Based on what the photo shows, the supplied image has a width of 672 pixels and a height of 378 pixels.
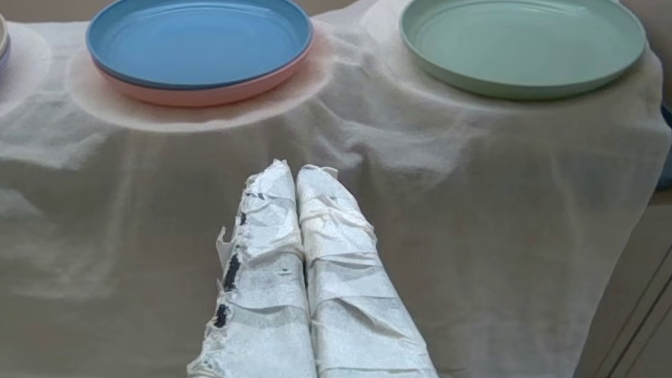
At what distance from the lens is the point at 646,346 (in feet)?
2.070

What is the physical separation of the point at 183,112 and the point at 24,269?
0.552 ft

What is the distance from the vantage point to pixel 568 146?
0.480m

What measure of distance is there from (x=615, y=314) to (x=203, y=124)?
1.394ft

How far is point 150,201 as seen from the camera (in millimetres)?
426

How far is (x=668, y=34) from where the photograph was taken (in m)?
0.544

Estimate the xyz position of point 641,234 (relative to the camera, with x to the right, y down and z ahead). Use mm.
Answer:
(249, 39, 529)

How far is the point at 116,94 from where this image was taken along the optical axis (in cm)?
46.0

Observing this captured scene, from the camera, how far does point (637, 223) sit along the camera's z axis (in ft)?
1.683

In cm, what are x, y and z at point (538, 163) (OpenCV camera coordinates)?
(15.1, -1.9, 48.0)

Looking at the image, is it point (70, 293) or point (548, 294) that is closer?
point (70, 293)

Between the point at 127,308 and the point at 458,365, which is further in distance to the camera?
the point at 458,365

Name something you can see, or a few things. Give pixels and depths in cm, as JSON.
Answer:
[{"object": "blue plate", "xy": [200, 33], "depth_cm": 53.8}]

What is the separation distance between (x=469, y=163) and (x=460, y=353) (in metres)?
0.173

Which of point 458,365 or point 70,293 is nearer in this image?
point 70,293

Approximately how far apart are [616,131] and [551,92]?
0.188 ft

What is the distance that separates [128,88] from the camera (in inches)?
17.58

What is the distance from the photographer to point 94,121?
1.426 ft
